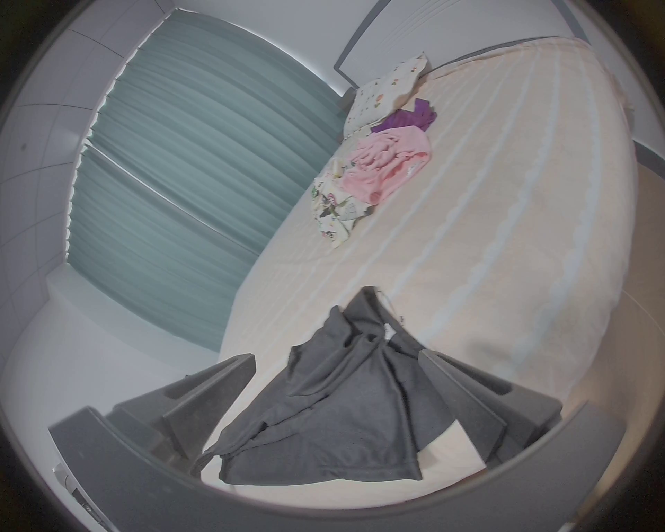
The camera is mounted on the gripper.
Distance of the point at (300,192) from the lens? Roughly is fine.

approx. 160 centimetres

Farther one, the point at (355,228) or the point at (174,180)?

the point at (174,180)

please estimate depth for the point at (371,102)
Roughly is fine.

approx. 72 centimetres

